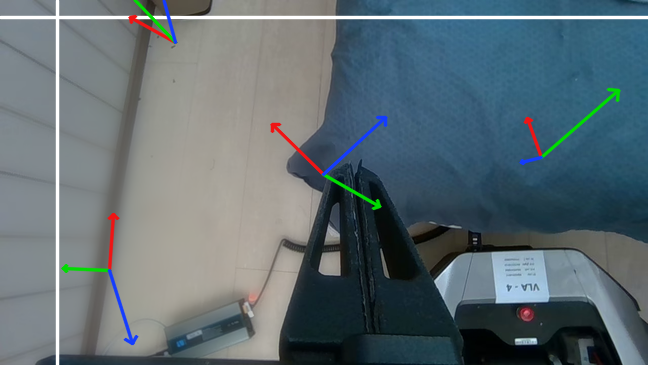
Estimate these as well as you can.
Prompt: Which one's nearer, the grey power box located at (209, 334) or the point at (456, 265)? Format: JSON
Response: {"estimate": "point at (456, 265)"}

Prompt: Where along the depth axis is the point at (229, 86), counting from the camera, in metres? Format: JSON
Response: {"estimate_m": 1.008}

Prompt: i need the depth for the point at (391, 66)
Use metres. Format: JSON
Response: {"estimate_m": 0.376}

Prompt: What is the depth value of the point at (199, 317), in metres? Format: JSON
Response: {"estimate_m": 0.881}

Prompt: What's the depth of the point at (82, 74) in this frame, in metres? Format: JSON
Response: {"estimate_m": 0.793}

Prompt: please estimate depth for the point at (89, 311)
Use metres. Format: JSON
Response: {"estimate_m": 0.867}

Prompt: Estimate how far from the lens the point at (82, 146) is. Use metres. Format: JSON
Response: {"estimate_m": 0.798}

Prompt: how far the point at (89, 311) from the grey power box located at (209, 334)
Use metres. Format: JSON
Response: {"estimate_m": 0.324}

